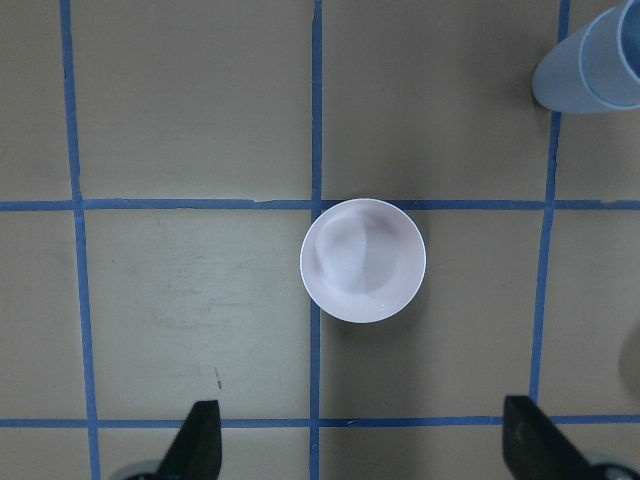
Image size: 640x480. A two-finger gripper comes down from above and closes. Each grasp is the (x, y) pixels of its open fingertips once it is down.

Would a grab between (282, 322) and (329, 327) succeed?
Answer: No

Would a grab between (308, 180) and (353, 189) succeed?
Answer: No

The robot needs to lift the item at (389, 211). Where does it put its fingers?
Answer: [[378, 252], [425, 281]]

